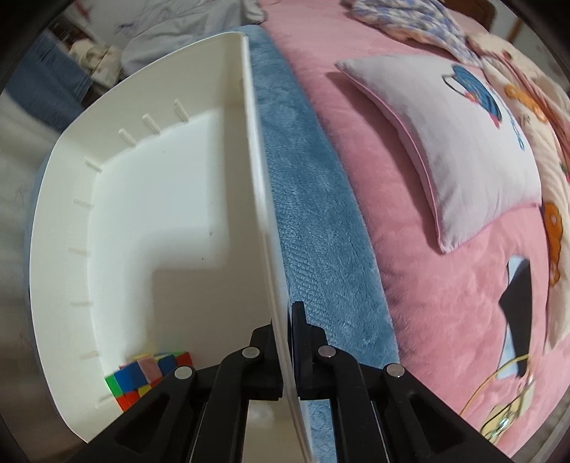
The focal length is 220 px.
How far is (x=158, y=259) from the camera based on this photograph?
16.9 centimetres

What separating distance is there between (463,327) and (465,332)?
1.1 cm

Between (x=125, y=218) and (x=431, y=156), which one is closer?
(x=125, y=218)

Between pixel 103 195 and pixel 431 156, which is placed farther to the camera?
pixel 431 156

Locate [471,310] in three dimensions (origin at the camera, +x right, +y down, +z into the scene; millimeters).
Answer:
(311, 100, 267)

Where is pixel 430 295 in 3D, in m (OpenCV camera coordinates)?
(0.216, 0.068, 0.280)

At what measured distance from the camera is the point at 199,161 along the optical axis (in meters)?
0.18

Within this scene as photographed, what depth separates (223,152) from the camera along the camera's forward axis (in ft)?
0.58

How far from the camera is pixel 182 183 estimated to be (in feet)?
0.58

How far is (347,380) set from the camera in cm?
6.2

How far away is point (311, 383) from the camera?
66 millimetres

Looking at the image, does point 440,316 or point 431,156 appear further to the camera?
point 440,316

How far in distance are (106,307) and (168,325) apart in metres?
0.09

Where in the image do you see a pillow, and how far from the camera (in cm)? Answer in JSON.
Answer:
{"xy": [463, 142], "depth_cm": 20.7}

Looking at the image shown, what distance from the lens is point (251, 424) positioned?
5.73 inches

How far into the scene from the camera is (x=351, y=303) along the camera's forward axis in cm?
15.1

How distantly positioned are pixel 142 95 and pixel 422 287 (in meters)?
0.42

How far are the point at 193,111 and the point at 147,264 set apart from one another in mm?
159
